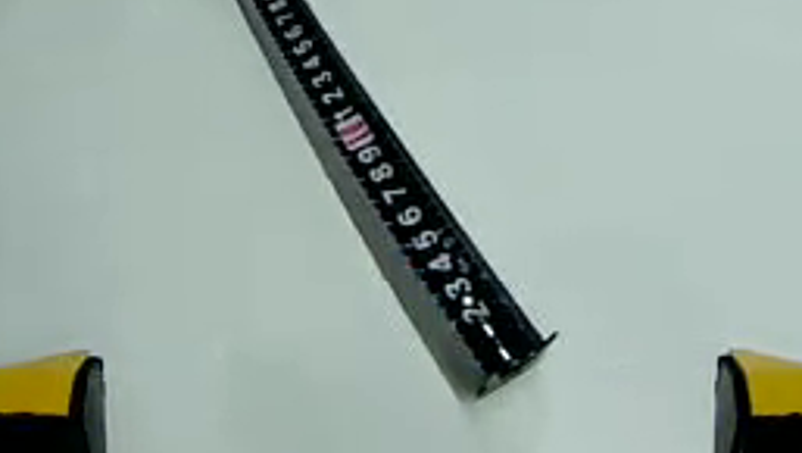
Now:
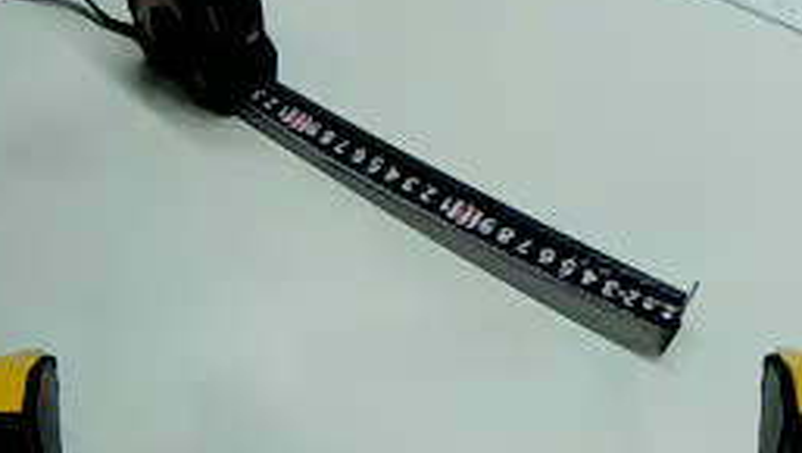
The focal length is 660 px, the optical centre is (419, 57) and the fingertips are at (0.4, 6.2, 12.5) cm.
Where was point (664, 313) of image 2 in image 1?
[502, 351]
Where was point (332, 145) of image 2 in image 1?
[276, 14]
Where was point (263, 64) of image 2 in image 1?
out of view
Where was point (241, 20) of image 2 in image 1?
out of view
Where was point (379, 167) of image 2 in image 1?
[304, 50]
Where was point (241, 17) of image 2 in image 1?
out of view
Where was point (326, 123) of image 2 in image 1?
out of view
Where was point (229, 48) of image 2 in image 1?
out of view
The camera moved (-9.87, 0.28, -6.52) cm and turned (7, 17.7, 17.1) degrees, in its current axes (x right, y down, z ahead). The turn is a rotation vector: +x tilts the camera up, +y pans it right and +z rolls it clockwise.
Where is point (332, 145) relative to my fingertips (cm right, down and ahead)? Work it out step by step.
Match in image 1: (276, 14)
Lens distortion: small
With the camera's turn undone = (276, 14) rotated by (-7, -17.7, -17.1) degrees = (46, 177)
Shift in x = 46 - 332 = -286 px
Pixels from centre = 46 - 419 = -373 px
Depth = (focal length * move right - pixels from centre * move ahead) / shift = (660 * (-9.87) - (-373) * (-6.52)) / (-286) = (-6514.2 - 2431.96) / (-286) = -8946.16 / (-286) = 31.3 cm
Right of the camera = (x - centre x) * depth / focal length = (332 - 419) * 31.3 / 660 = -4.1 cm
Down from the camera = (y - centre y) * depth / focal length = (145 - 57) * 31.3 / 660 = 4.2 cm
From the fingertips = (right, down, depth) - fingertips = (-4.1, 4.2, 31.3) - (0.4, 6.2, 12.5) = (-4.5, -2.0, 18.8) cm
Would closing now pinch that exact spot? no
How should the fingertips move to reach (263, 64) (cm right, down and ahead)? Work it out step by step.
Match in image 1: out of view, so can't triangulate
Depth: about 34.0 cm
Right of the camera: about -8.2 cm
Down from the camera: about 0.3 cm
From the fingertips = (right, down, depth) - fingertips = (-8.2, 0.3, 34.0) - (0.4, 6.2, 12.5) = (-8.6, -5.9, 21.5) cm
Would closing now pinch that exact spot? no
